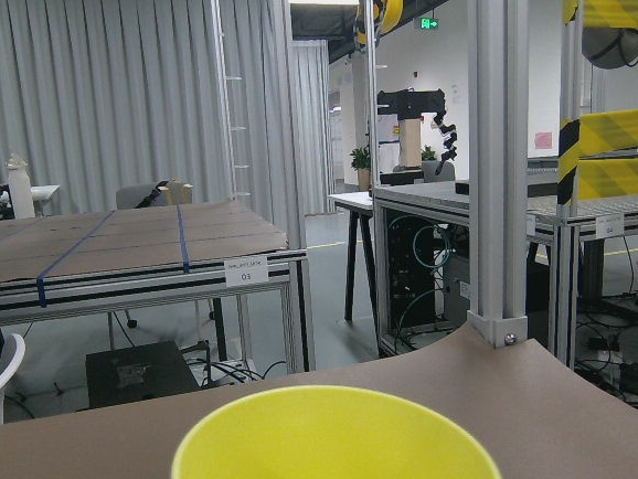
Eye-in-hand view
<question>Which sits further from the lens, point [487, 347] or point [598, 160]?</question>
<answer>Point [598, 160] is more distant.</answer>
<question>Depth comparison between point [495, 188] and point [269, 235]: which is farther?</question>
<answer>Point [269, 235] sits farther back.</answer>
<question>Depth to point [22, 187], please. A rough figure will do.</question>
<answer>237 centimeters or so.</answer>
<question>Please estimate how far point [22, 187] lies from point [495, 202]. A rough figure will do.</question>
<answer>Straight line: 251 centimeters.</answer>
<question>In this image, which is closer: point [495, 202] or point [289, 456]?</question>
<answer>point [289, 456]</answer>
